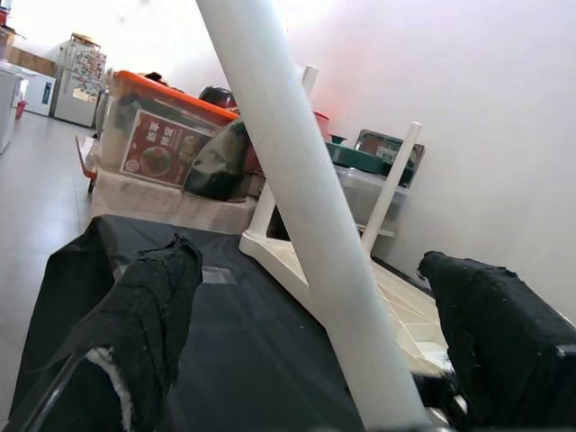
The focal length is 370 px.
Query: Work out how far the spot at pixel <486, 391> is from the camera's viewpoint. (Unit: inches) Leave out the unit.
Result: 2.9
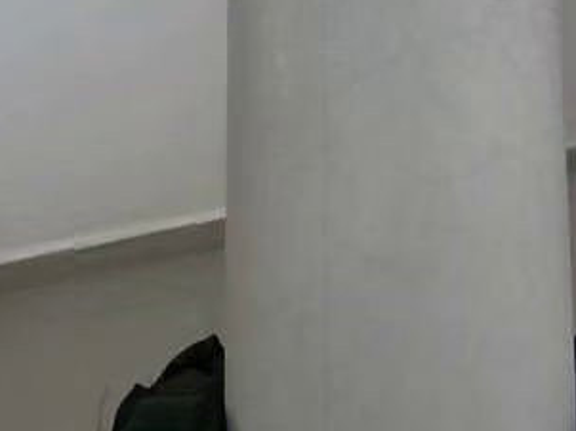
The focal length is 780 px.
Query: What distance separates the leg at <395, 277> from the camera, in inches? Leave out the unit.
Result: 2.7
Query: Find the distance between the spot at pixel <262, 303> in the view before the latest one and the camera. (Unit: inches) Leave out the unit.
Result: 22.2
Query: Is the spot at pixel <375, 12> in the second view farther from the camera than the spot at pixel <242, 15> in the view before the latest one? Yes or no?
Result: no
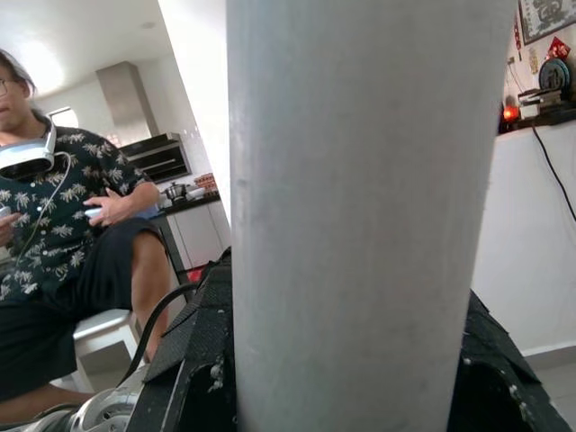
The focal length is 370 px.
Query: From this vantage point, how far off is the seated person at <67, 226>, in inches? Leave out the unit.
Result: 46.0
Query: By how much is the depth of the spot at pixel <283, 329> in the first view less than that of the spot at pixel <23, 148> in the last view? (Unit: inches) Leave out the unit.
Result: 25.5
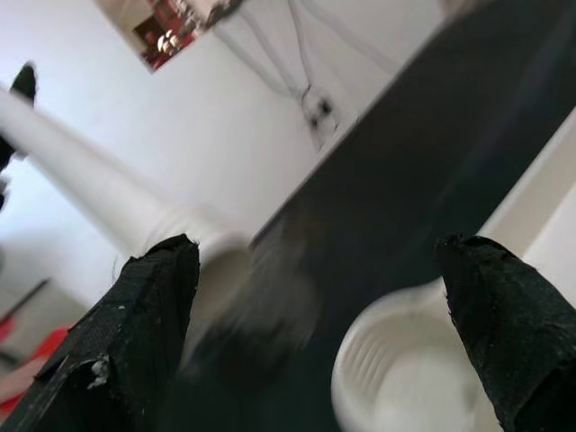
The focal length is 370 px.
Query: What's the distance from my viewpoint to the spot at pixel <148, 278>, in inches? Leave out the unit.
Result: 3.0
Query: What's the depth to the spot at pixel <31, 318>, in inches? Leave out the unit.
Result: 31.9
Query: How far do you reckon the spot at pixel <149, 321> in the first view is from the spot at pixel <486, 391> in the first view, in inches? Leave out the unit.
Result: 2.7
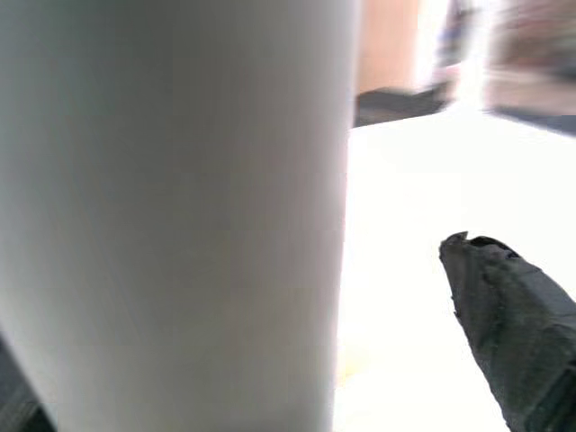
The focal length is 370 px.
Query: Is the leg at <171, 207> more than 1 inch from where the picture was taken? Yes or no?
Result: yes
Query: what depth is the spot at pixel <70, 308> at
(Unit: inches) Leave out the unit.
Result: 2.0
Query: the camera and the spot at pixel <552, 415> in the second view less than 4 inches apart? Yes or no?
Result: yes
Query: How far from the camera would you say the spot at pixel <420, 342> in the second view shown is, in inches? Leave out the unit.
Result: 2.6
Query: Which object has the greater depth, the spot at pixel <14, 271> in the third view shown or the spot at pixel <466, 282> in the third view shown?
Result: spot at pixel <14, 271> in the third view shown
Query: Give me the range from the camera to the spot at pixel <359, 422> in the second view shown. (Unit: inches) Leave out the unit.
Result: 2.6
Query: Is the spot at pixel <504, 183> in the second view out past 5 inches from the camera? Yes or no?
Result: no
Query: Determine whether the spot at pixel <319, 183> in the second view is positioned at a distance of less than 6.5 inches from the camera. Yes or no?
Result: yes
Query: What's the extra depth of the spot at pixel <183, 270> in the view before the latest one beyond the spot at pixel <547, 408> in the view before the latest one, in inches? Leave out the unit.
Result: 1.0
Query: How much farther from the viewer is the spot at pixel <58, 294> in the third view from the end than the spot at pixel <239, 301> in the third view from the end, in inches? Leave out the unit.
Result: 41.4
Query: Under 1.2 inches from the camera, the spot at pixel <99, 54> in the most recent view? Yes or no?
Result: no
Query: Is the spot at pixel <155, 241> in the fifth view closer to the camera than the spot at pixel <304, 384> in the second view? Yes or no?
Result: yes
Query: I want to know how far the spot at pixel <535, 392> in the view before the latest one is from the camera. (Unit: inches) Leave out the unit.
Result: 2.5
